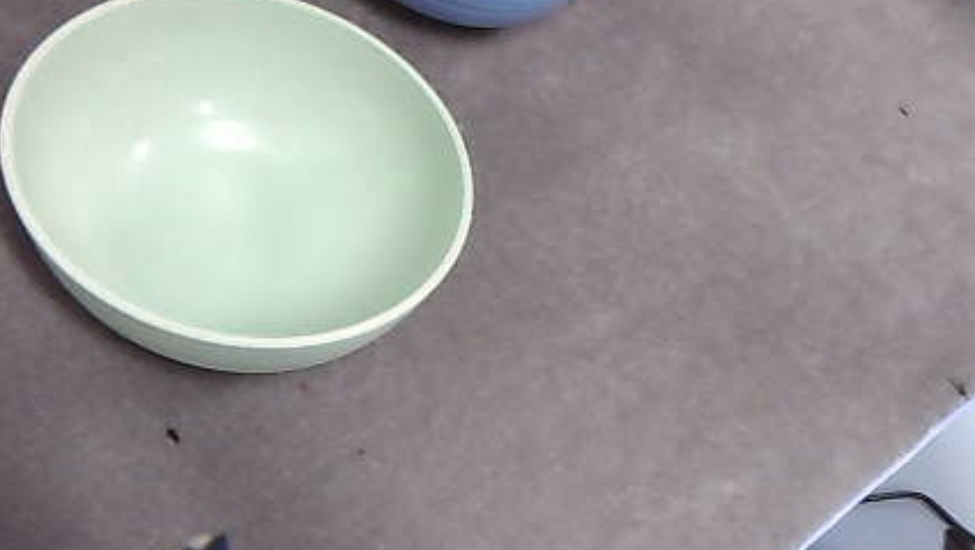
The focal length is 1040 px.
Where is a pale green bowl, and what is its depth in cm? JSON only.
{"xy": [233, 171], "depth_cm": 37.2}
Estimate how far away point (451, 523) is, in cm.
34.4
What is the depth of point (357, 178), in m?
0.38
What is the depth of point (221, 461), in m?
0.33
